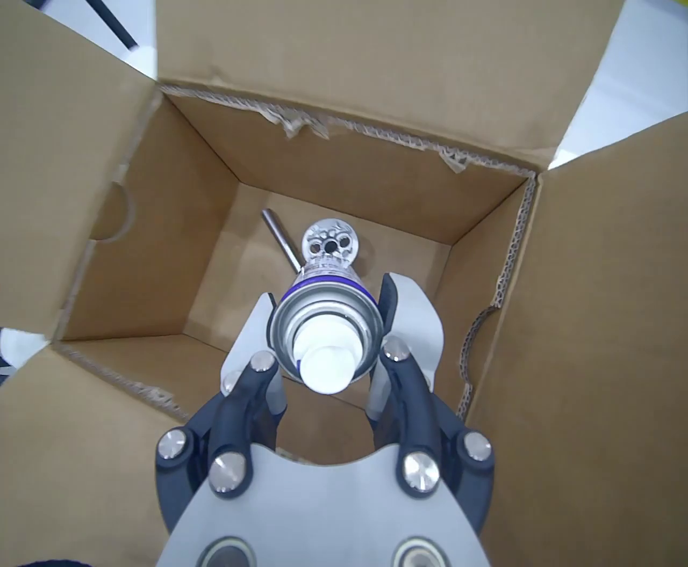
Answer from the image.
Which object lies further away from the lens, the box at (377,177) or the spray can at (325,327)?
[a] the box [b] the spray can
a
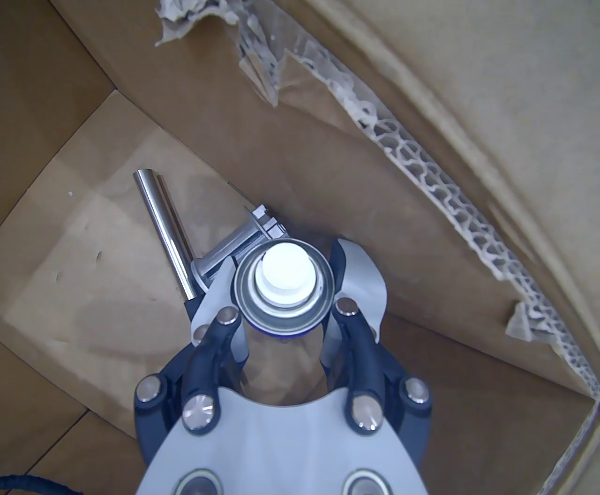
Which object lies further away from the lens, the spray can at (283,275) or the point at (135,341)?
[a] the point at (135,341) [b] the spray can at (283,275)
a
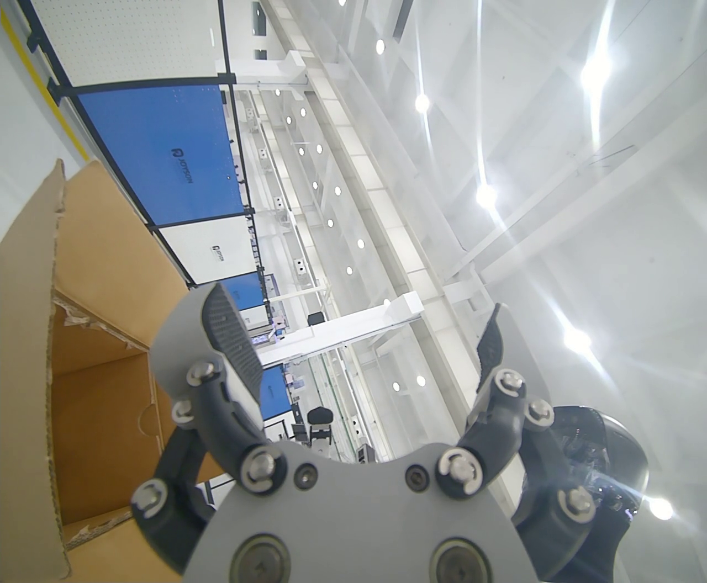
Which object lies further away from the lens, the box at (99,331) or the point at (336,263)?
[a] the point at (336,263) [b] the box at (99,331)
a
